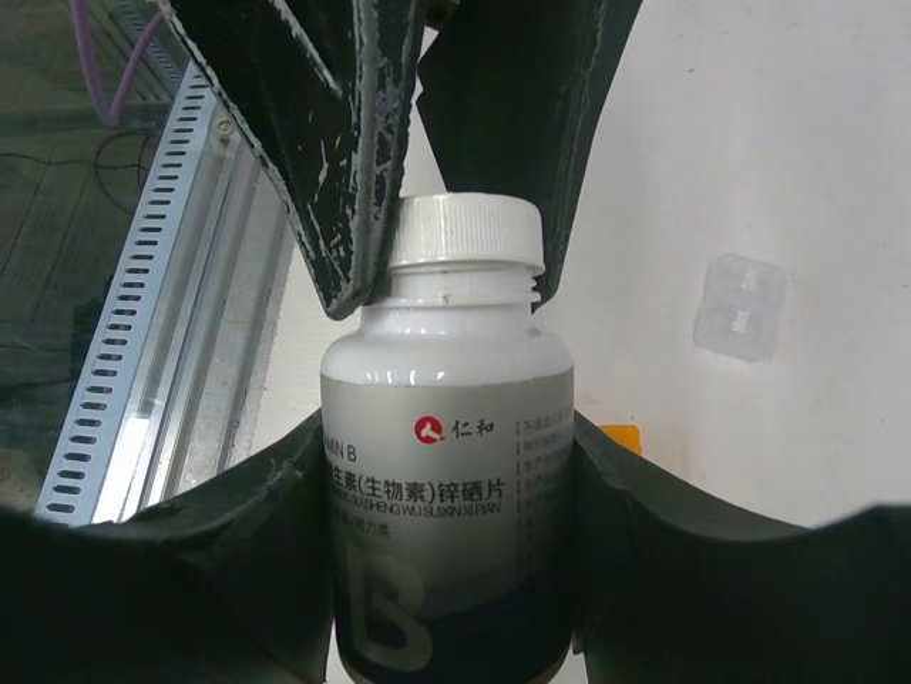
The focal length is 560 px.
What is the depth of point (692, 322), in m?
0.344
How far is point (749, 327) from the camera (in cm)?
31.8
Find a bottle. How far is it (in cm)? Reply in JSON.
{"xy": [447, 395], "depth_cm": 9.1}
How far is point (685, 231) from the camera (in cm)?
36.5
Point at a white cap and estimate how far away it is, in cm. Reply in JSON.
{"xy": [453, 227], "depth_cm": 9.6}
